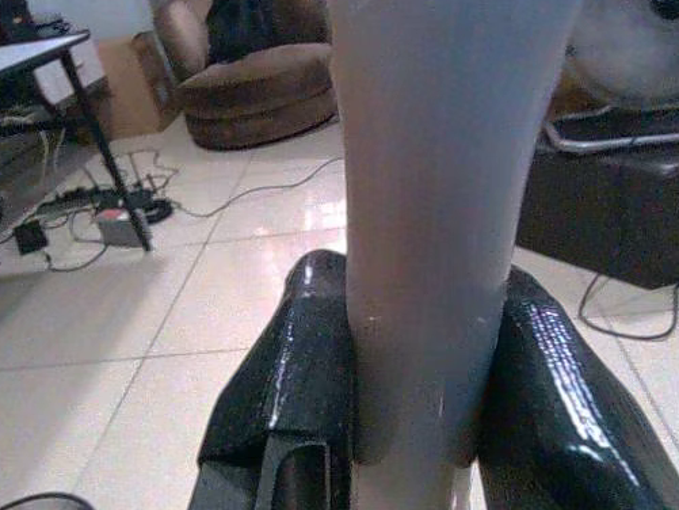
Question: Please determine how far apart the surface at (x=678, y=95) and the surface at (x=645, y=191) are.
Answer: 0.209 meters

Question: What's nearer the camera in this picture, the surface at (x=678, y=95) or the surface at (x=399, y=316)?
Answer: The surface at (x=399, y=316)

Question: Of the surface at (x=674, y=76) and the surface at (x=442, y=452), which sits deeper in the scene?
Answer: The surface at (x=674, y=76)

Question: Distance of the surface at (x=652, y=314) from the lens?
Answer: 1.108 meters

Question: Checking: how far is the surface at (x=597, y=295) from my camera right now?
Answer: 1.184 meters

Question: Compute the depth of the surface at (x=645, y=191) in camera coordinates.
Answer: 1.078 meters

